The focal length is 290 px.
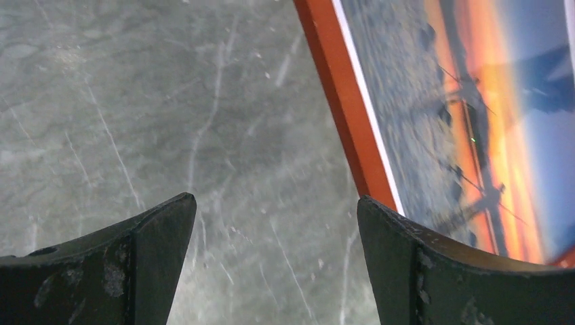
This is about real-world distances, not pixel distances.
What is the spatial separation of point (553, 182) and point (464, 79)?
0.619 ft

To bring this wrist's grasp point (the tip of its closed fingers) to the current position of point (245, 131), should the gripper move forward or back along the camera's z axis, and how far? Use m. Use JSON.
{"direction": "forward", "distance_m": 0.071}

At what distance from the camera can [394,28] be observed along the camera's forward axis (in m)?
0.24

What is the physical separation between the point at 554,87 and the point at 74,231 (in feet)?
1.58

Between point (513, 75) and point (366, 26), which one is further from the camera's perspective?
point (513, 75)

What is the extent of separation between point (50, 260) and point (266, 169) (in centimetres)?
16.9

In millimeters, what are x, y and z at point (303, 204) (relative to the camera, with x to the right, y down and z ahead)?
(14, 33, 242)

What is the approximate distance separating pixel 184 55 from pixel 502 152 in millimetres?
319

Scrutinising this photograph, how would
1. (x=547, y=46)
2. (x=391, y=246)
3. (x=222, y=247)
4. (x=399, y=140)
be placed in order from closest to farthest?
1. (x=391, y=246)
2. (x=222, y=247)
3. (x=399, y=140)
4. (x=547, y=46)

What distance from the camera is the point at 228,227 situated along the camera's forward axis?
22.3 cm

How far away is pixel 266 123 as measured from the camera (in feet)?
0.74

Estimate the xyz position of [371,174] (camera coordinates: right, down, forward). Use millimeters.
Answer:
(70, 8, 243)

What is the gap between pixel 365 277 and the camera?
269mm

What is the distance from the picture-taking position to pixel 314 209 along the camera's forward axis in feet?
0.81

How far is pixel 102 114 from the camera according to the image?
0.619 feet

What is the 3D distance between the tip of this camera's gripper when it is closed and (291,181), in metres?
0.09

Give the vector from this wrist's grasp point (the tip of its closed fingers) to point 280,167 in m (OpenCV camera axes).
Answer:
(0.001, -0.015, 0.083)

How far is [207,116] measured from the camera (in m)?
0.21

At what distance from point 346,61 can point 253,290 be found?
0.636 ft

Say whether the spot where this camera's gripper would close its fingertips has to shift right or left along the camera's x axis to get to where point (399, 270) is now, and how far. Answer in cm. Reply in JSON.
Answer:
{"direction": "right", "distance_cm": 4.2}

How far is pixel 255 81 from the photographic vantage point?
0.22m

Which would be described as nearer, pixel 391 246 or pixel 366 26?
pixel 391 246

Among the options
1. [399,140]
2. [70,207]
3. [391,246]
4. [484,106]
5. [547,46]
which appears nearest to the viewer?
[391,246]

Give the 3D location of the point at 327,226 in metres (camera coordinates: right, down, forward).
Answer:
(0.035, 0.053, 0.251)

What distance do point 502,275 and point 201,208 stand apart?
0.635 ft

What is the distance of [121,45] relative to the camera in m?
0.19

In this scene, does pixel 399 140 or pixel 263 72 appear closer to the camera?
pixel 263 72
